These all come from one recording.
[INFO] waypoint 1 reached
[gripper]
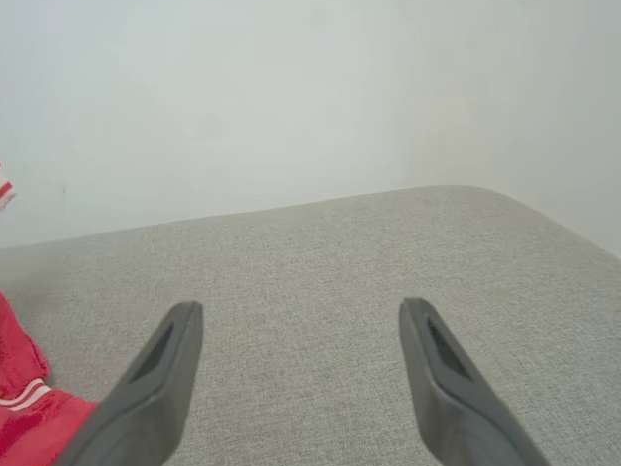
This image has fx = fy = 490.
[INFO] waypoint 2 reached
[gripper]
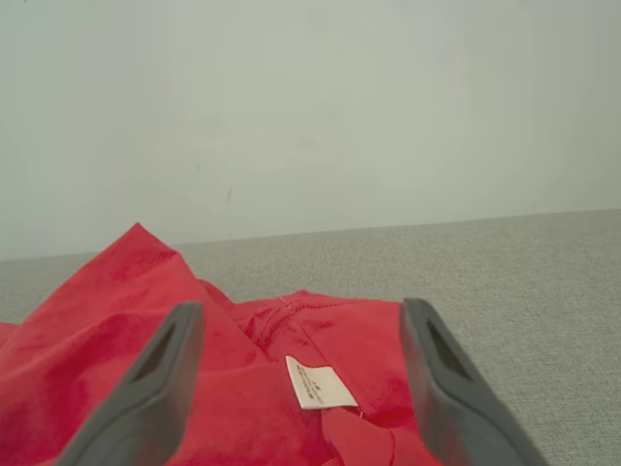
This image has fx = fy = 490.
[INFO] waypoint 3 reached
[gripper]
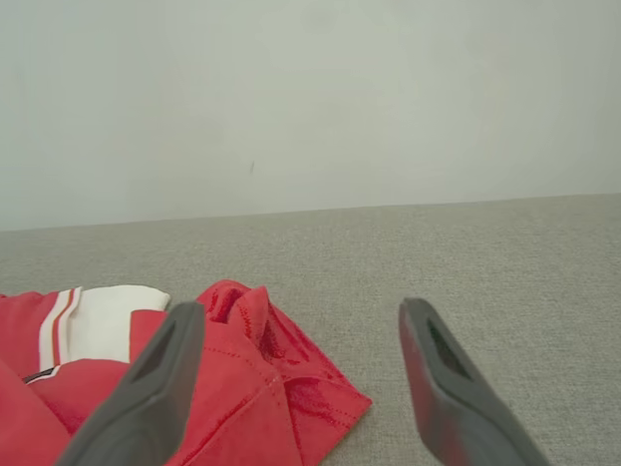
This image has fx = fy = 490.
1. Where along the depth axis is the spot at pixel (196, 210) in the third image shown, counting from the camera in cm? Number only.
66.1
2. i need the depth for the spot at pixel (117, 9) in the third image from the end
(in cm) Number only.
55.9
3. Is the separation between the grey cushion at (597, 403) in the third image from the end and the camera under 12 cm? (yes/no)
no
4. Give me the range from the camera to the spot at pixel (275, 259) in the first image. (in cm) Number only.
37.9
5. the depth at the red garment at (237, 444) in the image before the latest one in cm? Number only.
19.3
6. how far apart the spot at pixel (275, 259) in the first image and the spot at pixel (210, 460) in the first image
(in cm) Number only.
18.8
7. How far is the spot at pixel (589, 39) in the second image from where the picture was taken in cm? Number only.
54.8
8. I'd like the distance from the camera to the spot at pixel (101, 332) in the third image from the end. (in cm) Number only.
30.0
